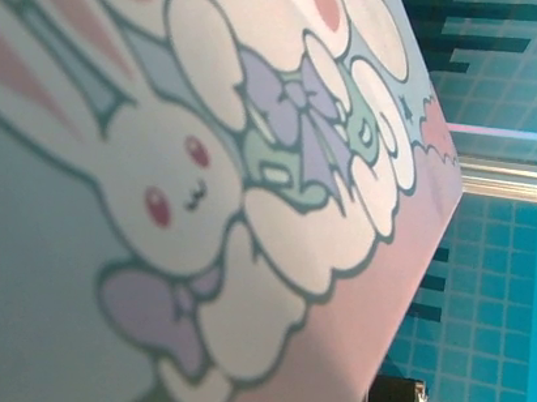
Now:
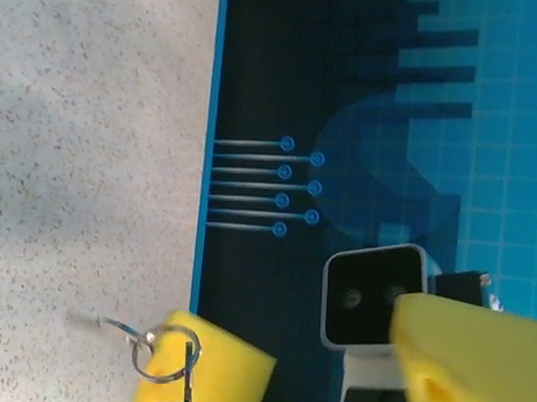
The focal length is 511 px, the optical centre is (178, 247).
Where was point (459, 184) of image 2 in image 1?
[427, 378]
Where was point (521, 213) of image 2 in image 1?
out of view
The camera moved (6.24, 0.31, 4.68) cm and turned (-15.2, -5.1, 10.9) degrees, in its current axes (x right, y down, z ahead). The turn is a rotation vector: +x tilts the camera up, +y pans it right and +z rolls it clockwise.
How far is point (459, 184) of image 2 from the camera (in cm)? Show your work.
In image 1: (427, 378)
Lens distortion: small
Corrected for the turn = (427, 378) rotated by (15.2, 5.1, -10.9) degrees = (488, 189)
Shift in x = 488 - 459 = 29 px
Pixels from centre = 488 - 178 = 310 px
Depth = (focal length * move right - pixels from centre * move ahead) / shift = (511 * 6.24 - 310 * 4.68) / 29 = (3188.64 - 1450.8) / 29 = 1737.84 / 29 = 59.9 cm
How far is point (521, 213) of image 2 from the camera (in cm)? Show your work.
In image 1: out of view, so can't triangulate
Depth by eye ~ 56.7 cm
